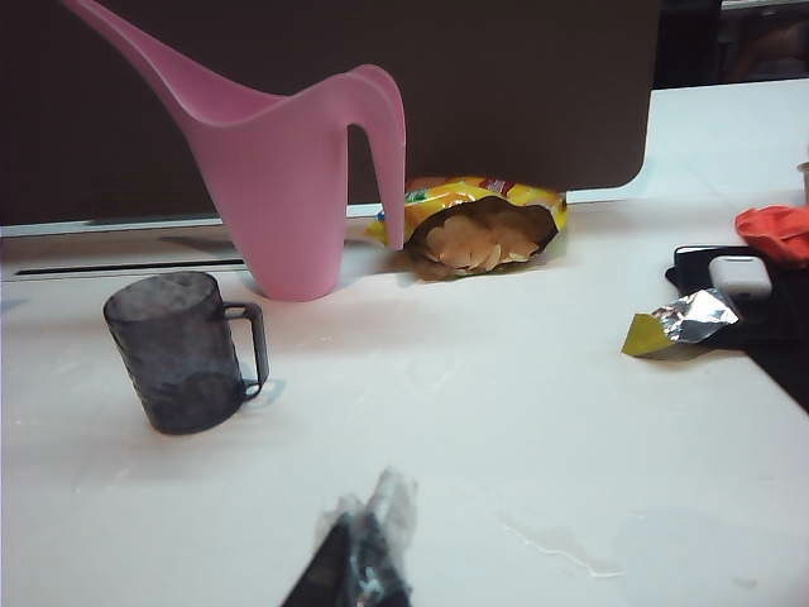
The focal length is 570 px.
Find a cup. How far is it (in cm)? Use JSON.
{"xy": [178, 353], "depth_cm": 39.3}
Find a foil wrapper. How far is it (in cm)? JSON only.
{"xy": [683, 323], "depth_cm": 44.8}
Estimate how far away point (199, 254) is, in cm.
73.0
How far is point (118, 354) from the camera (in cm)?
53.5
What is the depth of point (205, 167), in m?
0.532
